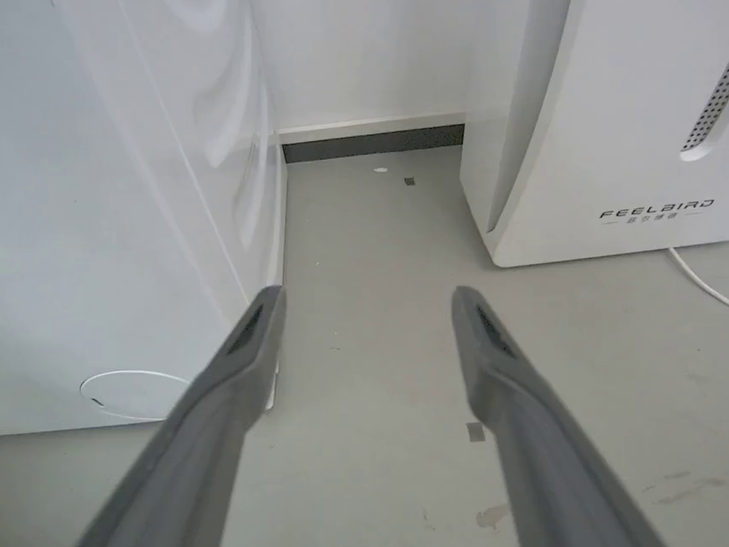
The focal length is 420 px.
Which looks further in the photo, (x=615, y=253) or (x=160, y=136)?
(x=615, y=253)

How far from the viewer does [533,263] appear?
607 mm

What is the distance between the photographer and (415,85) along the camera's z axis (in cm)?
74.4

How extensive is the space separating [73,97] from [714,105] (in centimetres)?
52.7

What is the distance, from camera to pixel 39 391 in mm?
377

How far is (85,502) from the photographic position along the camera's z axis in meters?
0.425

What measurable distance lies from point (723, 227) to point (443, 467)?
502mm

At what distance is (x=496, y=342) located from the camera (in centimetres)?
9.5

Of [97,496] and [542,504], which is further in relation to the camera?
[97,496]

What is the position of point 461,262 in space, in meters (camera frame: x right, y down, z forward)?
(0.143, -0.016, 0.624)

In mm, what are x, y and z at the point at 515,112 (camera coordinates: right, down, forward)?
(161, -172, 450)

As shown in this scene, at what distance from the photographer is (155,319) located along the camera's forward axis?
0.313 metres

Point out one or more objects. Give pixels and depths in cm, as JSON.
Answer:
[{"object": "white appliance", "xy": [627, 142], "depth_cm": 43.0}]

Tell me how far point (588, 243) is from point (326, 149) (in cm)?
51.1

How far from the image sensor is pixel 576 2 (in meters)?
0.335

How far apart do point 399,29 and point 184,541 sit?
0.753 metres

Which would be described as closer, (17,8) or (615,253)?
(17,8)

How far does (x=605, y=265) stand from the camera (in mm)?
598
